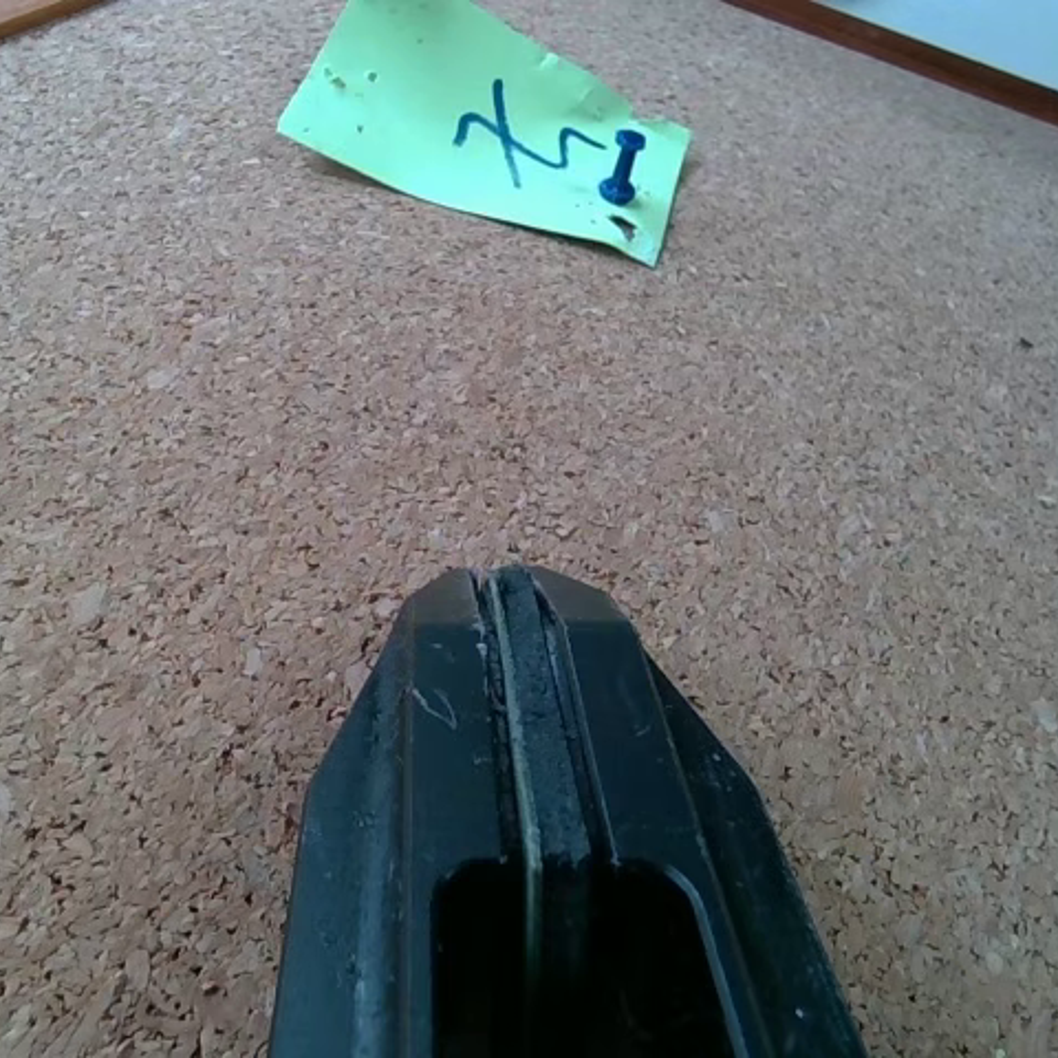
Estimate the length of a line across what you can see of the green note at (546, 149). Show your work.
Physical span: about 7.9 cm
Endpoints: (327, 44), (668, 208)
Span in pixels = sqrt((668 - 327)^2 + (208 - 44)^2) = 378 px
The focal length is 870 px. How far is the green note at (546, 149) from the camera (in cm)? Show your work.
Distance from the camera = focal length * physical span / span in pixels = 870 * 7.9 / 378 = 18.2 cm
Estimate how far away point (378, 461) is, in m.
0.121
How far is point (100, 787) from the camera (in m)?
0.088
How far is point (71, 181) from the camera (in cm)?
15.0
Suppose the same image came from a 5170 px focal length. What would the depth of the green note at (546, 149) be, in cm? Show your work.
Distance from the camera = focal length * physical span / span in pixels = 5170 * 7.9 / 378 = 108.1 cm
